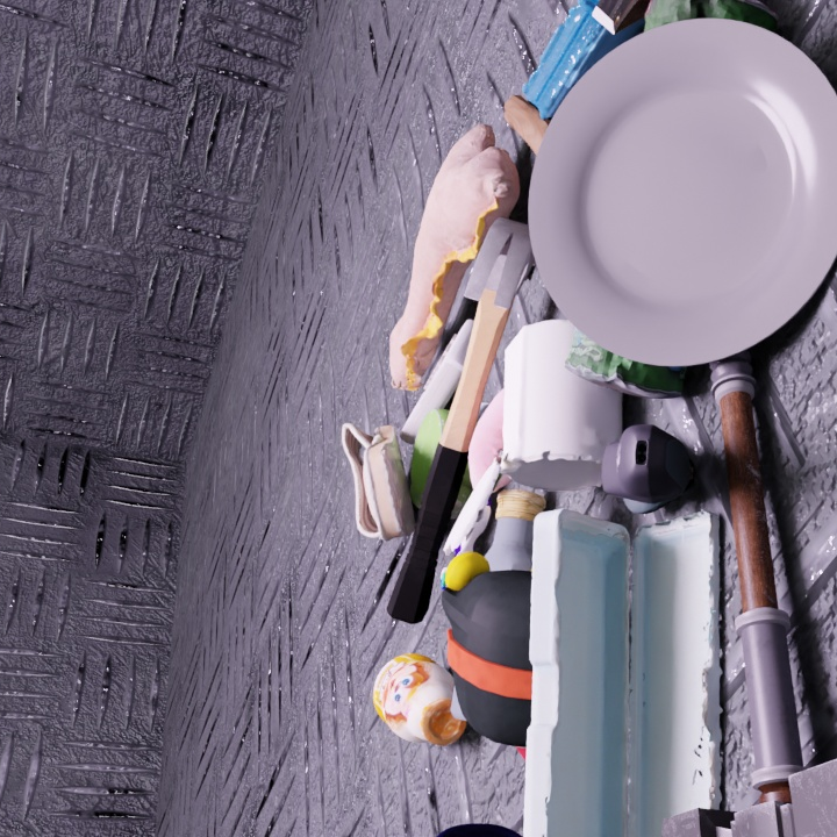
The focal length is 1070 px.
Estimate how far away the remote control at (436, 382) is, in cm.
98.8
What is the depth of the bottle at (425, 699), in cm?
84.5
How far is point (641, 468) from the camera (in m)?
0.530
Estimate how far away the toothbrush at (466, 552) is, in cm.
84.3
